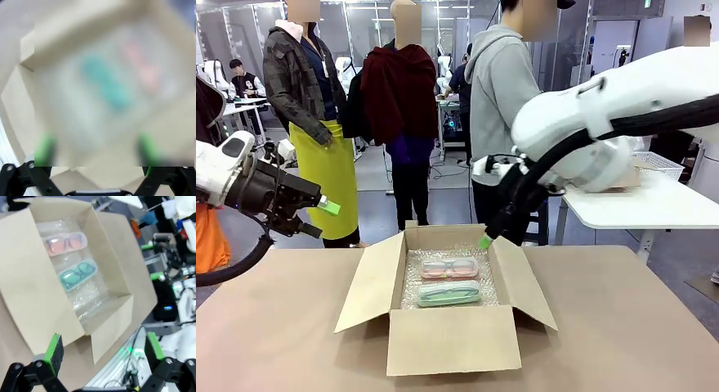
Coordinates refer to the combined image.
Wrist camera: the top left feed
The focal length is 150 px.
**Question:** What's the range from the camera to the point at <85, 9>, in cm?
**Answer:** 32.1 cm

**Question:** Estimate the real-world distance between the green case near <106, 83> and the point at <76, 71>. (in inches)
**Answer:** 3.3 in

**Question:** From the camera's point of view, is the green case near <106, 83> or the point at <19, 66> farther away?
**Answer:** the green case near <106, 83>

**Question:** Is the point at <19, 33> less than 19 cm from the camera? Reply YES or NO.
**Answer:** NO

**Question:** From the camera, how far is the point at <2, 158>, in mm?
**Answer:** 527 mm

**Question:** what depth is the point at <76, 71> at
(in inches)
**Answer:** 14.6 in

